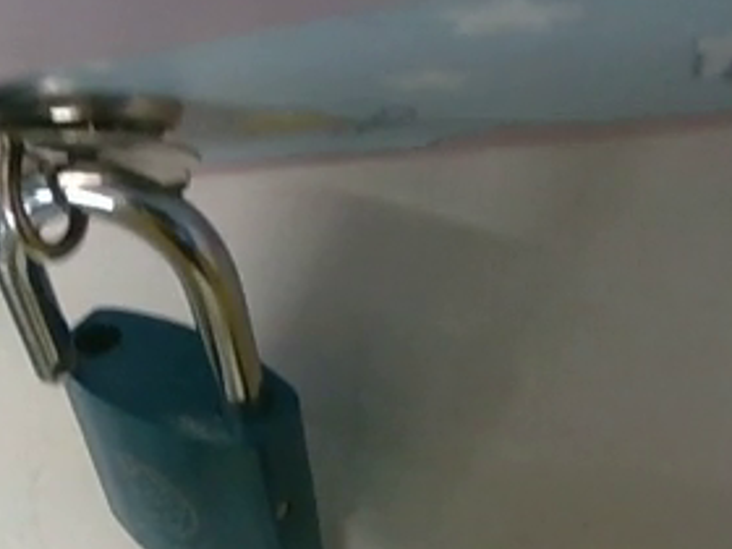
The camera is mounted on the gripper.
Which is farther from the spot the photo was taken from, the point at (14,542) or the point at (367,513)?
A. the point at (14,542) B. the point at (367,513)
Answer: A. the point at (14,542)
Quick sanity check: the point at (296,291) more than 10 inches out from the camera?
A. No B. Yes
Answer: A. No
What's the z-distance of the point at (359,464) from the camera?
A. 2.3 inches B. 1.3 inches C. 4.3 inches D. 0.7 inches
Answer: C. 4.3 inches
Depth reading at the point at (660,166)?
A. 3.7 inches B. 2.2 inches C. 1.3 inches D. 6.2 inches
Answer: A. 3.7 inches
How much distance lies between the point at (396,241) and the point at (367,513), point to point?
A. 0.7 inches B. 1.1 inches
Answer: B. 1.1 inches
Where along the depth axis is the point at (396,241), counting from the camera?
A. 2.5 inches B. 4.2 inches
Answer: B. 4.2 inches
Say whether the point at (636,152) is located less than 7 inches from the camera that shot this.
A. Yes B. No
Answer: A. Yes
